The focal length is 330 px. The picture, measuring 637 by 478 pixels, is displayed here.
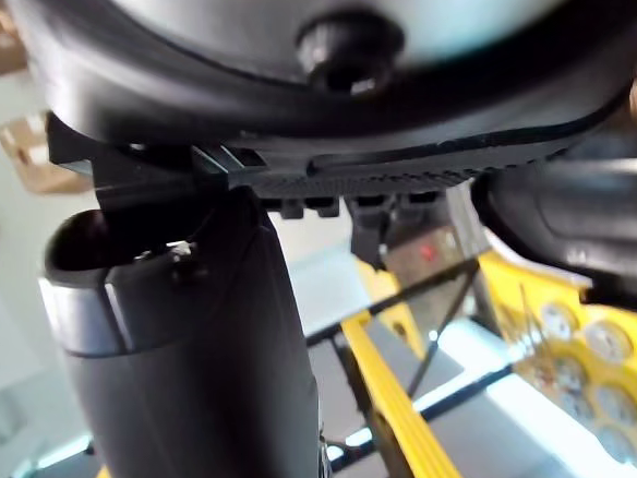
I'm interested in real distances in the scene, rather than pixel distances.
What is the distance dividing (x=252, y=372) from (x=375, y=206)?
73 mm

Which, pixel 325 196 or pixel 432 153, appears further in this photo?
pixel 325 196

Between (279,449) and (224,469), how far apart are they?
0.54 inches

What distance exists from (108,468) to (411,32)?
0.097 meters

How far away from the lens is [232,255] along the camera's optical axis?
0.063m

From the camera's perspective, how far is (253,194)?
0.258ft

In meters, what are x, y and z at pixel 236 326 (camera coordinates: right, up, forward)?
(-0.016, -0.017, 0.062)

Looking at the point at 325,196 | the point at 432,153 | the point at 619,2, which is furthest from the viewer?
the point at 325,196

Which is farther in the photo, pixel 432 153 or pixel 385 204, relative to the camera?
pixel 385 204

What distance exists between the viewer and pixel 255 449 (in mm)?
67

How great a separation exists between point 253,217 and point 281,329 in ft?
0.086

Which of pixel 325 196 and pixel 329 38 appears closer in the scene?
pixel 329 38

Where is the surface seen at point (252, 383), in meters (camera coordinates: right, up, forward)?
(-0.014, -0.030, 0.067)

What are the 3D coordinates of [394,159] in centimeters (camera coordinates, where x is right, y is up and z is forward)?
(1.7, 1.8, 7.6)

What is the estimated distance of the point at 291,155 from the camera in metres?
0.071

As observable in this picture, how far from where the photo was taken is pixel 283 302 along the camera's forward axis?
0.252 ft

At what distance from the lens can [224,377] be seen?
6.2 centimetres

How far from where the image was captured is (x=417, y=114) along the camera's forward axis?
61 mm

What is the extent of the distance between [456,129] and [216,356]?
0.201 ft

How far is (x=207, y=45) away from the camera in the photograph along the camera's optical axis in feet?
0.176

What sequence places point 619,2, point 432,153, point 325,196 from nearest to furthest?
point 619,2
point 432,153
point 325,196

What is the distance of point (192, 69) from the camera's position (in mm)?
55

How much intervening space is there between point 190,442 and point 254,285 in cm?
3.1
